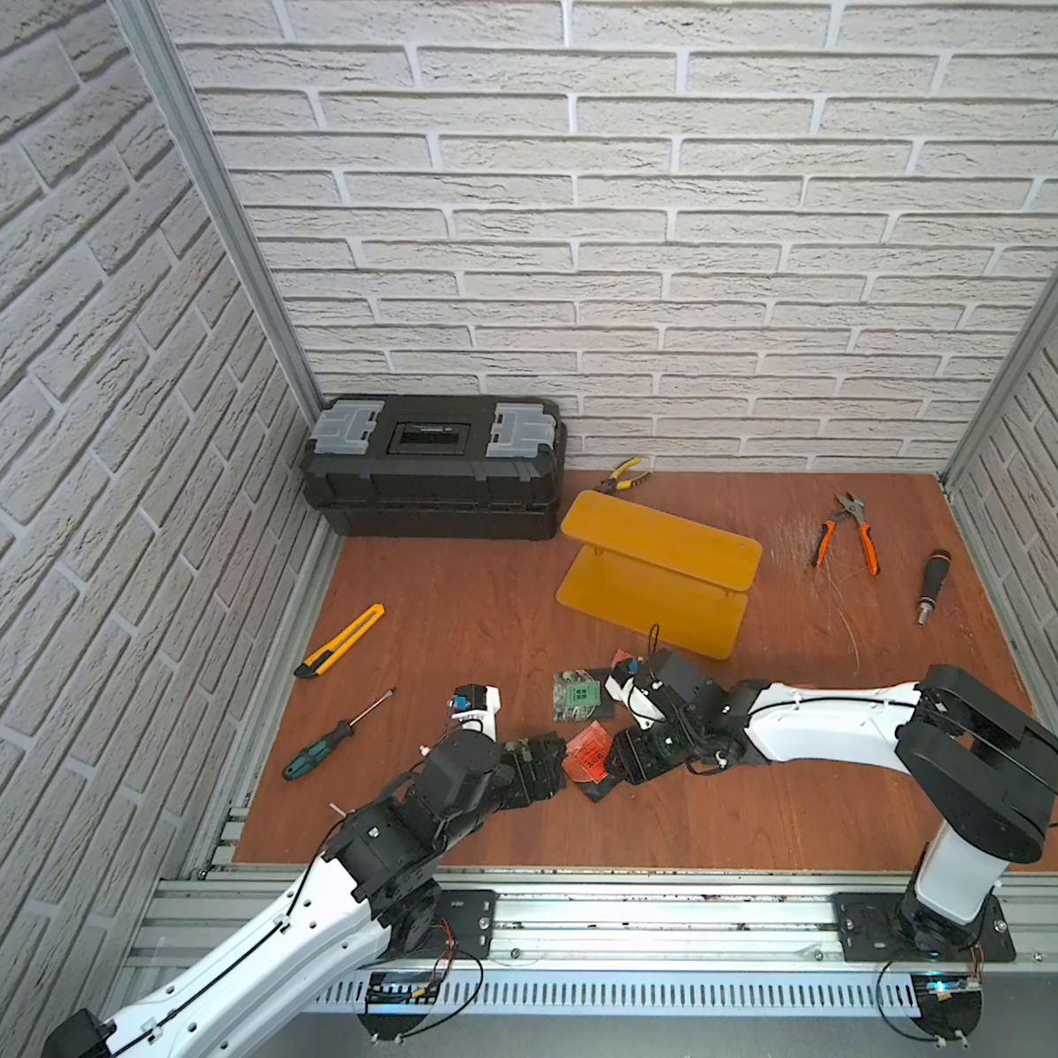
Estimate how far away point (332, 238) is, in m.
0.92
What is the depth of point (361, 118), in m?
0.80
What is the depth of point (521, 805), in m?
0.72
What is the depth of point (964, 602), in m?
1.05
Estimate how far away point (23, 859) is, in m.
0.60
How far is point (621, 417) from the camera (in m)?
1.18
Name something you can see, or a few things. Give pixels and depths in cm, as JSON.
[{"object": "yellow handled pliers", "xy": [613, 483], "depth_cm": 121.1}, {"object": "orange handled pliers", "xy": [850, 507], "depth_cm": 116.7}, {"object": "black plastic toolbox", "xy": [399, 464], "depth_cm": 100.7}, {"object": "yellow two-tier wooden shelf", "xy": [642, 569], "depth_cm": 94.2}, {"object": "black orange screwdriver handle", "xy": [937, 568], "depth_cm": 107.8}, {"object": "yellow utility knife", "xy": [316, 663], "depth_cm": 96.1}]
